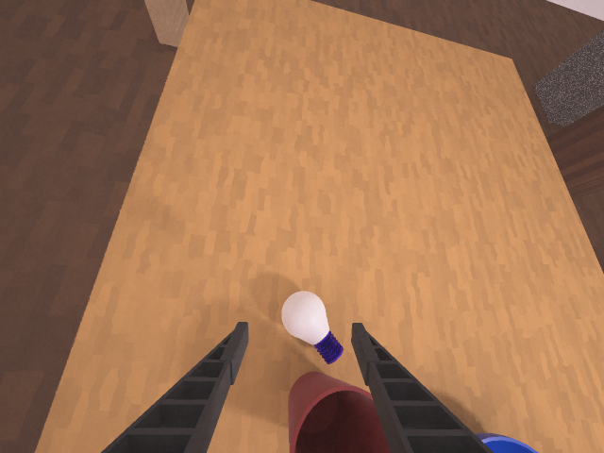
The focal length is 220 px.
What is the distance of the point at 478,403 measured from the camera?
29.1 centimetres

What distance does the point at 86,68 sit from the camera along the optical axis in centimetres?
129.2

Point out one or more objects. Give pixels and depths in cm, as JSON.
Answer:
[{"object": "bulb", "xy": [310, 324], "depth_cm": 23.5}, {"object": "cup", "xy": [332, 417], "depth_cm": 25.0}]

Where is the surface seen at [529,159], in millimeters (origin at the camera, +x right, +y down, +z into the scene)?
(496, -145, 484)

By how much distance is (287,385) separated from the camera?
255 mm

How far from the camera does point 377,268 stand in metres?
0.326

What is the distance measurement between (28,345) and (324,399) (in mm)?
1240

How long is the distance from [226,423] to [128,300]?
17.0cm

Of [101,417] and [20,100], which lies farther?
[20,100]

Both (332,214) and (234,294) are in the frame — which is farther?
(332,214)

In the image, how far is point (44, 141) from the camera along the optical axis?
1.108 m

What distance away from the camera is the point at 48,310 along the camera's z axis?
890mm

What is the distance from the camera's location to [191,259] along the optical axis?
0.916 ft

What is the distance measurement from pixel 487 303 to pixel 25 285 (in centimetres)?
152.0

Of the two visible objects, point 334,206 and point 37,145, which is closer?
point 334,206

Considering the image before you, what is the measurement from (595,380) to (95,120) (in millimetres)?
1949

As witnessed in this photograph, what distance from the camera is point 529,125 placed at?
0.528 metres

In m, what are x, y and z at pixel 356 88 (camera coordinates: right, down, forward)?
(0.109, -0.279, 0.449)
